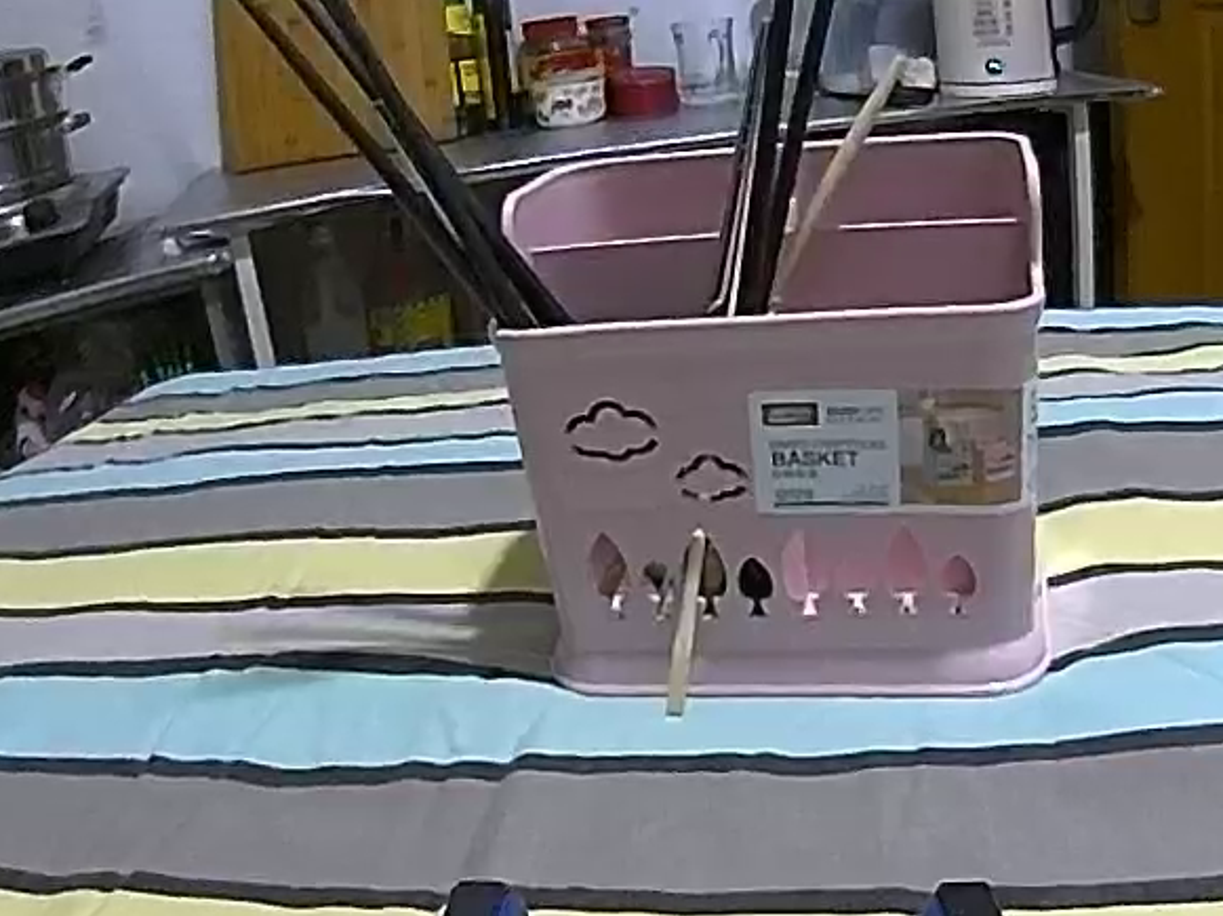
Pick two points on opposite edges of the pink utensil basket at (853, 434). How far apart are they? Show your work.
Actual size ~ 13.9 cm
Opposite edges: (515, 417), (1033, 412)
Apparent size = sqrt((1033 - 515)**2 + (417 - 412)**2) = 518 px
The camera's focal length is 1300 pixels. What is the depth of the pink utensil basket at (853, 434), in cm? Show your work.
Depth = focal length * actual size / apparent size = 1300 * 13.9 / 518 = 34.9 cm
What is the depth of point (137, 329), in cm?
133.7
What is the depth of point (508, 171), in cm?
131.4
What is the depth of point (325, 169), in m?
1.51
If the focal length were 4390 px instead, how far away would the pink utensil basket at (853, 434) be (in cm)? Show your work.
Depth = focal length * actual size / apparent size = 4390 * 13.9 / 518 = 117.8 cm
